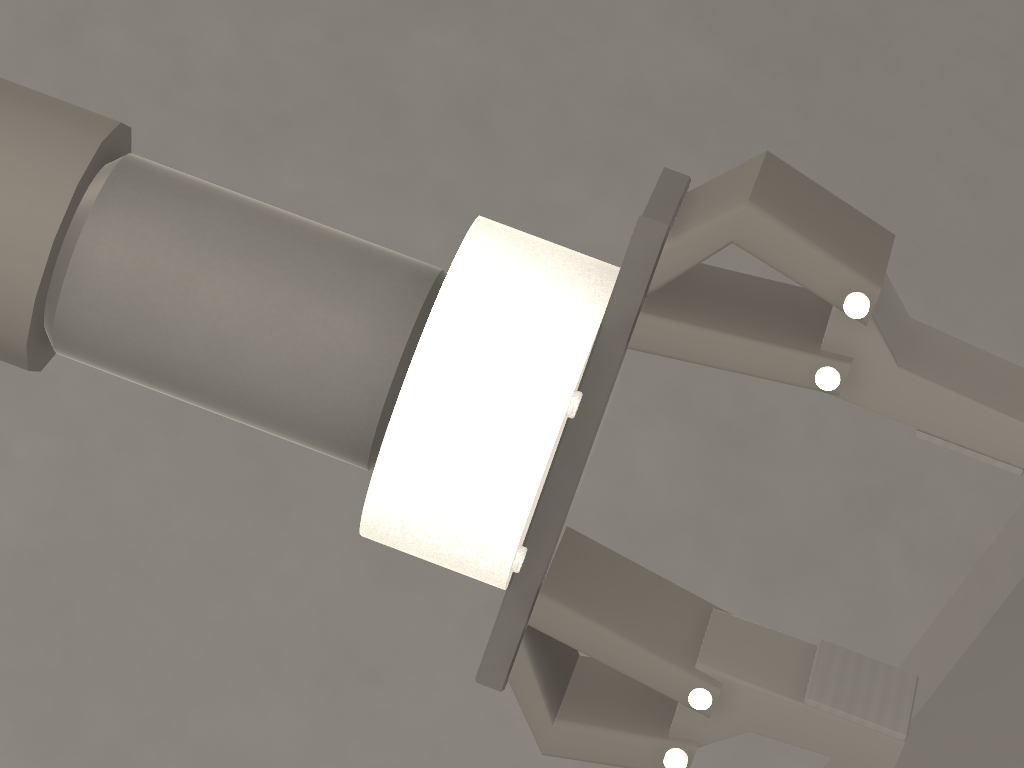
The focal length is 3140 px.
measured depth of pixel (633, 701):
0.61 m.
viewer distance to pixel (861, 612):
1.93 m.
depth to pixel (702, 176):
2.09 m.
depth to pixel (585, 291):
0.57 m.
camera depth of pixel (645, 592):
0.60 m.
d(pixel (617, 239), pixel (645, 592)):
1.45 m.
